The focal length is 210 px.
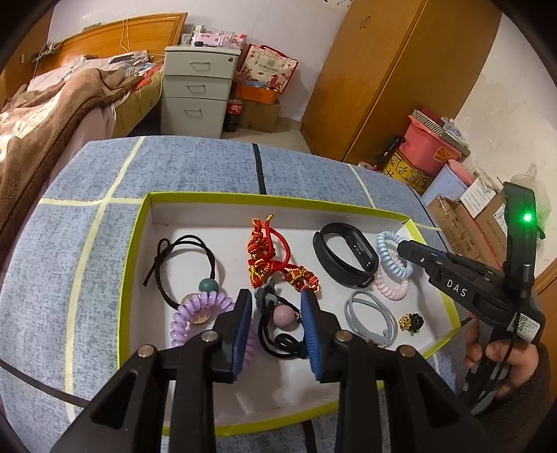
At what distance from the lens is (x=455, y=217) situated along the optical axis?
1.684ft

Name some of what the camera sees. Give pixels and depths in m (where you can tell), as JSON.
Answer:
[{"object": "pink coil", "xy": [389, 290], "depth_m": 0.176}, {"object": "black wristband", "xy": [345, 258]}, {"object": "red knotted bracelet", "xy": [272, 251]}, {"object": "purple coil", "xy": [195, 307], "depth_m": 0.115}, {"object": "blue coil hair tie", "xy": [389, 260]}, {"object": "green bead", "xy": [208, 285], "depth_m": 0.127}]

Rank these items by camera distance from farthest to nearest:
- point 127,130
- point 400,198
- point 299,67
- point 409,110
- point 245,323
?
point 299,67, point 409,110, point 127,130, point 400,198, point 245,323

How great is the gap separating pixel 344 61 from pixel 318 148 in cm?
62.6

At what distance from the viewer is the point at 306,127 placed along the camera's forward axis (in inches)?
57.61

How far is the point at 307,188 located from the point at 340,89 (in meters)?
1.153

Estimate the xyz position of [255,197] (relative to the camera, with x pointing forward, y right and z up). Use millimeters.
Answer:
(163, -16, 33)

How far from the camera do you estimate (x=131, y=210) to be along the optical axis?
0.155 m

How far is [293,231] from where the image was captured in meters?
0.192

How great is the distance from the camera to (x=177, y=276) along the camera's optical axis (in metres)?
0.137

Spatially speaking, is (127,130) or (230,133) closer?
(127,130)

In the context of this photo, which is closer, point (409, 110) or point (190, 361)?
point (190, 361)

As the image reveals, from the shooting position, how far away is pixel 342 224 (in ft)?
0.647

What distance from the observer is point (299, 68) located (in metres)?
1.197

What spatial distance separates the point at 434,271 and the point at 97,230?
10.55 inches

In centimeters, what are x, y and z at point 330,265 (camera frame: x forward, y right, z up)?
(16.9, 4.5, -2.1)

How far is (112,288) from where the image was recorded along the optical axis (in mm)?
114

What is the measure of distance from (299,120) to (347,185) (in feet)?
5.187
